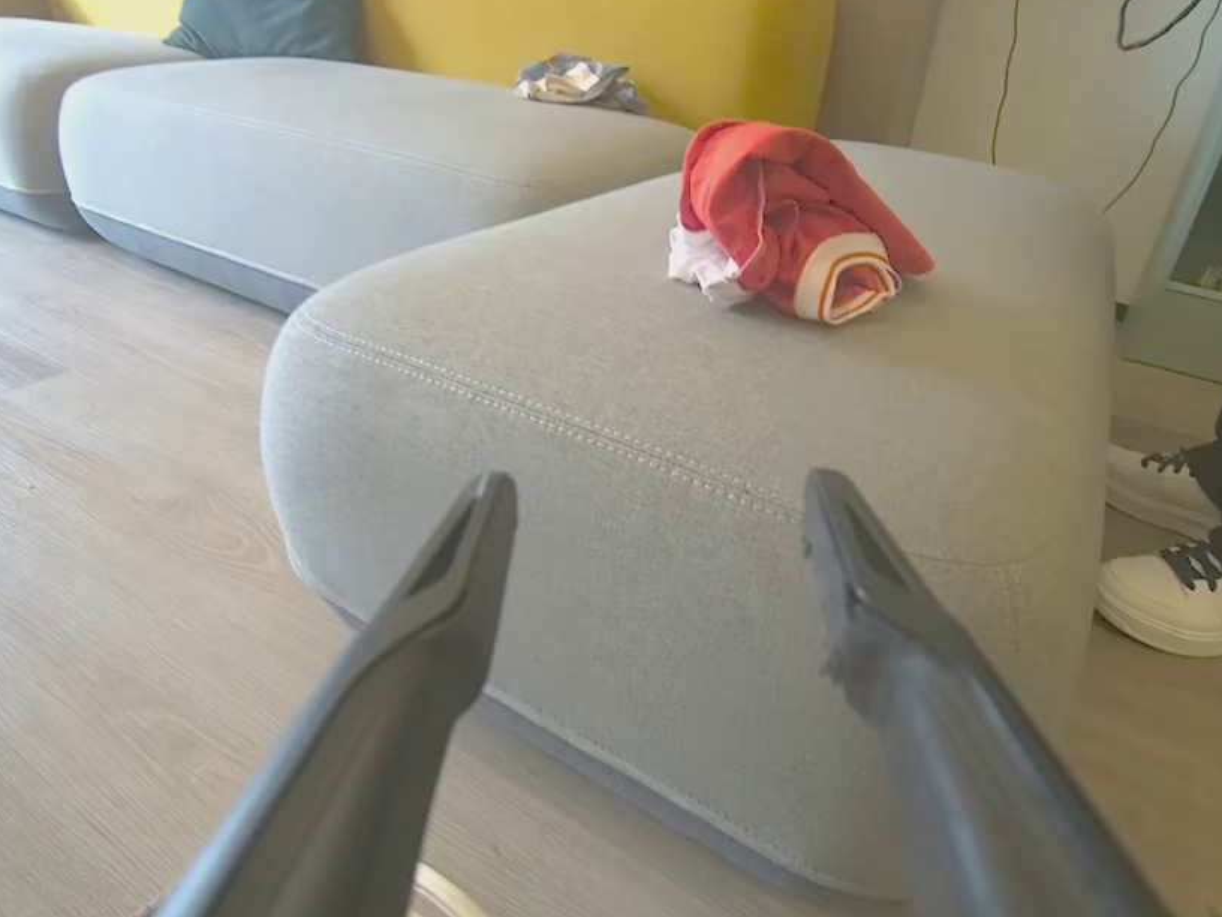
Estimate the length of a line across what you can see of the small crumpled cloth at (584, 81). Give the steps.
Real size ≈ 19.3 cm
Edge pixels: (519, 73), (639, 88)
Size in the image = √((639 − 519)² + (88 − 73)²) = 121 px
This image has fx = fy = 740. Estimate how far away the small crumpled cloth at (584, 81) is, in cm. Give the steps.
Distance from the camera = focal length × real size ÷ size in the image = 740 × 19.3 ÷ 121 = 118.0 cm
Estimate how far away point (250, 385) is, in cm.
102.0
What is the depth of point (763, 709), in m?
0.39
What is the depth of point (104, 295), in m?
1.21
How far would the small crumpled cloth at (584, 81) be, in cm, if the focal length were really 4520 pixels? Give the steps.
Distance from the camera = focal length × real size ÷ size in the image = 4520 × 19.3 ÷ 121 = 721.0 cm
